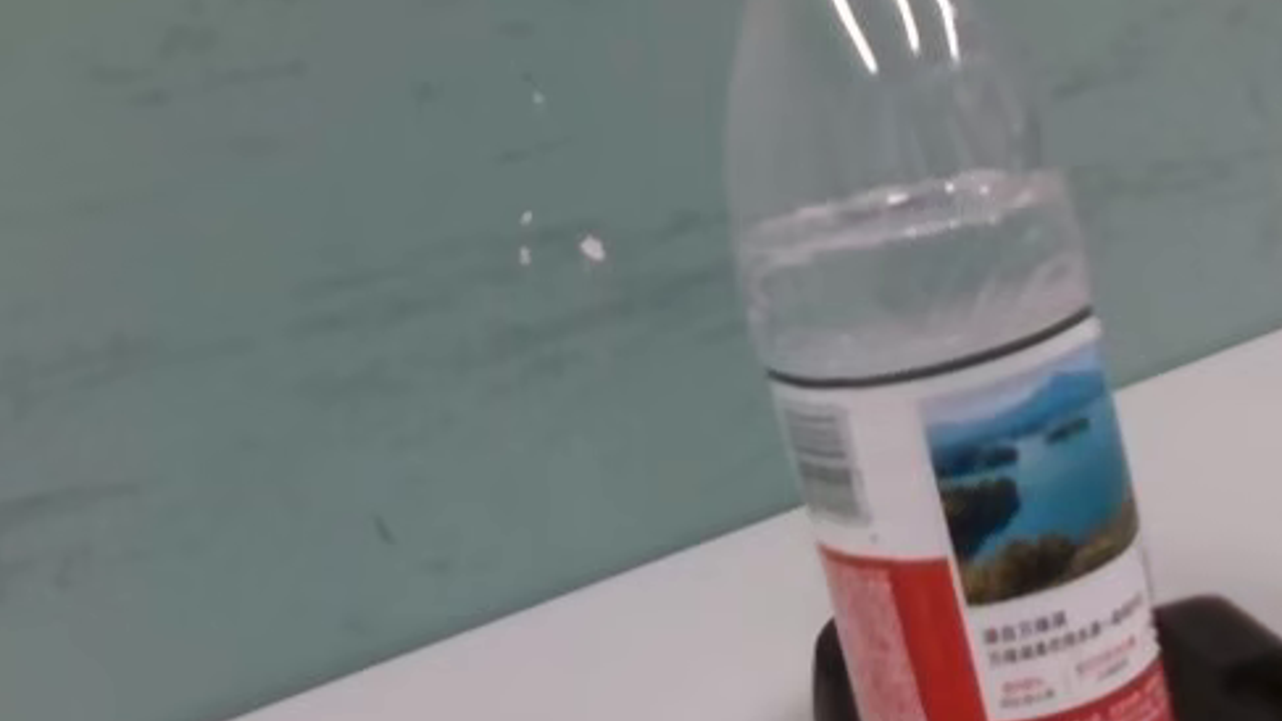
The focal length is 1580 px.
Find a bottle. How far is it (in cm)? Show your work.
Location: (901, 219)
Endpoints: (764, 364), (1089, 297)
Apparent size = sqrt((1089 - 764)**2 + (364 - 297)**2) = 332 px
Real size ~ 6.0 cm
Distance = focal length * real size / apparent size = 1580 * 6.0 / 332 = 28.6 cm
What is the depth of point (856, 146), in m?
0.290
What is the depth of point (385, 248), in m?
0.562
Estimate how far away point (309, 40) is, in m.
0.542
